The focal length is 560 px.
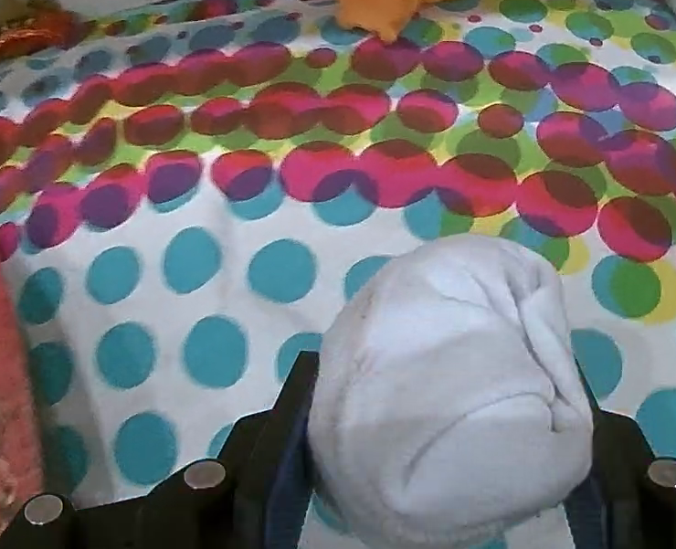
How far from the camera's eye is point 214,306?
188 millimetres

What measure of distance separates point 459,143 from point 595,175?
5.3 cm

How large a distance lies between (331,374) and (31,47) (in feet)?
1.001

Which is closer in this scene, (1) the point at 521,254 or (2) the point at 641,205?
(1) the point at 521,254

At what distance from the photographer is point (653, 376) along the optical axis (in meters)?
0.153

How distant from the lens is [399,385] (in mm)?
91

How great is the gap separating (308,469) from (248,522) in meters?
0.023

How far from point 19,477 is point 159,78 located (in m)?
0.195

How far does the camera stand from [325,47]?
0.247 metres

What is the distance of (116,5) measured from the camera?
0.298 m

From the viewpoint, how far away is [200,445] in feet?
0.542

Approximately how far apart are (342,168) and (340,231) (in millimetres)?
28

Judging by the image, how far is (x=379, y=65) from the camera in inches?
9.29

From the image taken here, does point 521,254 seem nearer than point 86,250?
Yes

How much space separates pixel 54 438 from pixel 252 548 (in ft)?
0.438

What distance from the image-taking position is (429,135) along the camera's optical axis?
8.34 inches

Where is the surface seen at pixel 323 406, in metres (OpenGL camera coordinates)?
(-0.003, -0.023, -0.097)

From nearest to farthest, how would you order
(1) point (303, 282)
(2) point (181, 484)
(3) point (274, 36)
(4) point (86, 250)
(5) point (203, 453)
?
1. (2) point (181, 484)
2. (5) point (203, 453)
3. (1) point (303, 282)
4. (4) point (86, 250)
5. (3) point (274, 36)

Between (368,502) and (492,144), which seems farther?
(492,144)

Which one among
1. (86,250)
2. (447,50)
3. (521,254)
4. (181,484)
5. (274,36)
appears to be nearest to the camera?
(181,484)

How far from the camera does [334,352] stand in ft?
0.343

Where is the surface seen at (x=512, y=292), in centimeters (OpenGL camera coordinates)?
(3.2, -0.4, -10.1)

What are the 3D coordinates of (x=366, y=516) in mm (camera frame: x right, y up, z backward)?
(3, -39, -85)
